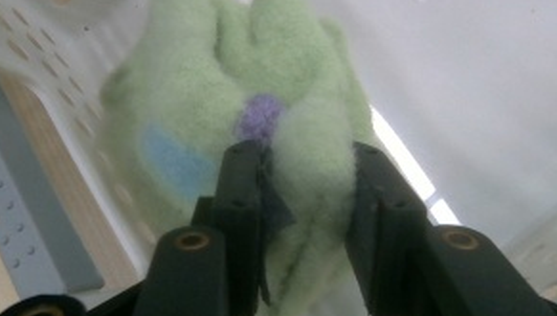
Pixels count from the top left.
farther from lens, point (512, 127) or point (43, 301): point (512, 127)
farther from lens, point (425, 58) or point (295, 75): point (425, 58)
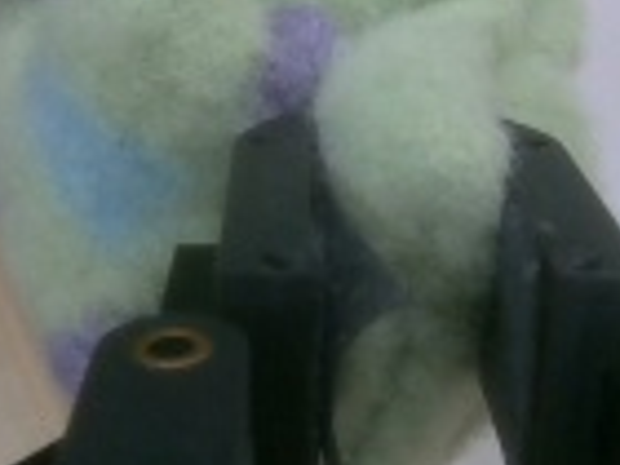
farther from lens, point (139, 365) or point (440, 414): point (440, 414)
